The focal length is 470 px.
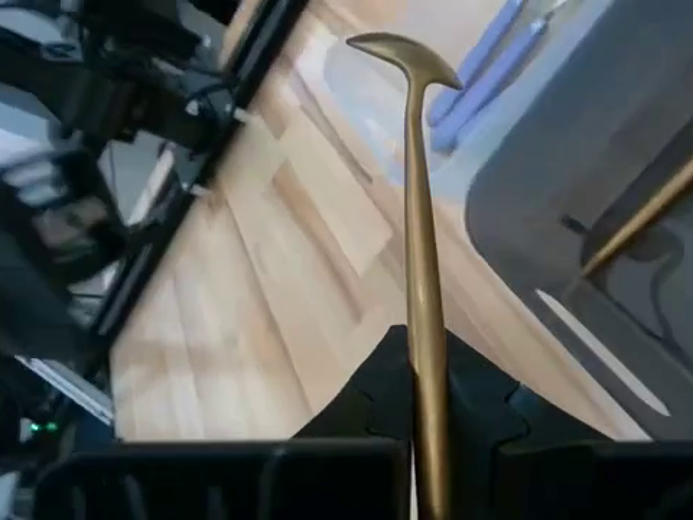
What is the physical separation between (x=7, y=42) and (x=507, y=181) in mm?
469

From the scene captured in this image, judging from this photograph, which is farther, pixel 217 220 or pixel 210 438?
pixel 217 220

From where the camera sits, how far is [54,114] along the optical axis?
0.465 m

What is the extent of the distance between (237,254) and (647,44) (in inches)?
15.47

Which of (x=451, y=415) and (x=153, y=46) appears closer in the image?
(x=451, y=415)

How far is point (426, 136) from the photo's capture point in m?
0.319

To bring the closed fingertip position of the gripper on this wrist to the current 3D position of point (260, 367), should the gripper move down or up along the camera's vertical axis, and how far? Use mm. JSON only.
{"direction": "down", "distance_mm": 72}

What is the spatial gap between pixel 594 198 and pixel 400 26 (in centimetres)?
23.6

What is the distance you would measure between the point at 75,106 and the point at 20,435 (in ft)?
1.918

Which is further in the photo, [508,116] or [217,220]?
[217,220]

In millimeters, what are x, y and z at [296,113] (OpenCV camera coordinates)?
(-48, -143, 462)

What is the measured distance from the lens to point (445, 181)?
0.193 metres

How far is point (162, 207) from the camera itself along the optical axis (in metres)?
0.608

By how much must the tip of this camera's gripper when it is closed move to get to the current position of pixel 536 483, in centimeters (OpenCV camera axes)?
(0.3, 0.6, -5.8)

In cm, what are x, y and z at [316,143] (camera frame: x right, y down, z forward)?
(-2.6, -10.4, 42.3)

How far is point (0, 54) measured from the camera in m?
0.429

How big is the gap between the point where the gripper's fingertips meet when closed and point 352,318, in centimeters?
22.7

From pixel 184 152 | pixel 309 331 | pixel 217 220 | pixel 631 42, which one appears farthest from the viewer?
pixel 184 152

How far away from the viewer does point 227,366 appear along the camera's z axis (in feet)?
1.463

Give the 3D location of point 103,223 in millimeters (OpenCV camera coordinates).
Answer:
(-113, -17, 226)

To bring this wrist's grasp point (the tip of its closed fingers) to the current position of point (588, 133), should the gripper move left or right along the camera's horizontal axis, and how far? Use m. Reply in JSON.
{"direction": "right", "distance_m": 0.082}

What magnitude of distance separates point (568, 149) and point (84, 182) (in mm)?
215

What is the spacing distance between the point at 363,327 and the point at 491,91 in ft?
0.570

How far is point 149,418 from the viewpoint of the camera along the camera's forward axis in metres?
0.549

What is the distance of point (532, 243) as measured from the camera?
0.630 ft

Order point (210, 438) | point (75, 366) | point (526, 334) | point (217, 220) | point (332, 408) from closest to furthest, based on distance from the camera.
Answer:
point (332, 408) < point (526, 334) < point (210, 438) < point (217, 220) < point (75, 366)

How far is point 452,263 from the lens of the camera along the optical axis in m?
0.279
